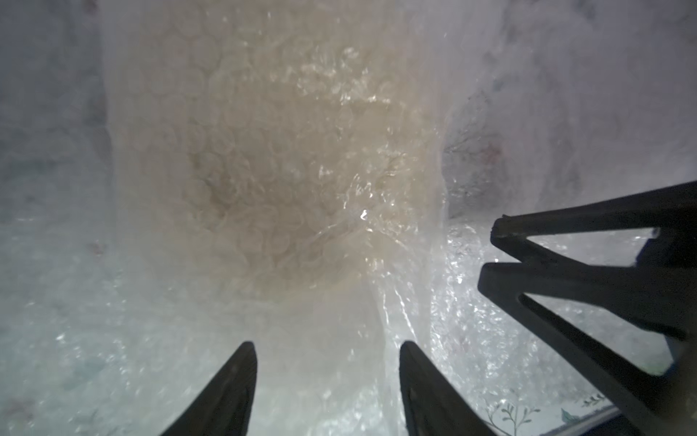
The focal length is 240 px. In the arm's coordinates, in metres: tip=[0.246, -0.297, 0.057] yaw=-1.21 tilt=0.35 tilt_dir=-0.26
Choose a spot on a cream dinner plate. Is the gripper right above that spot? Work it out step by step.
Cream dinner plate: at (282, 169)
Going straight down, the gripper lands at: (319, 296)
Error right in the picture ≈ -0.018 m
Error up in the picture ≈ 0.066 m
Picture right, in the arm's axes = (cos(yaw), sin(yaw)) = (cos(-1.21), sin(-1.21)) = (0.353, -0.936)
Picture up, in the arm's axes = (-sin(yaw), cos(yaw)) = (0.936, 0.353)
Move = error right × picture right + error up × picture up = -0.018 × (0.353, -0.936) + 0.066 × (0.936, 0.353) = (0.055, 0.040) m
New position = tip + move = (0.246, -0.297) + (0.055, 0.040) = (0.301, -0.257) m
Length of the move = √(0.055² + 0.040²) = 0.068 m
Lined up (within 0.02 m)? 0.068 ≥ 0.02, so no
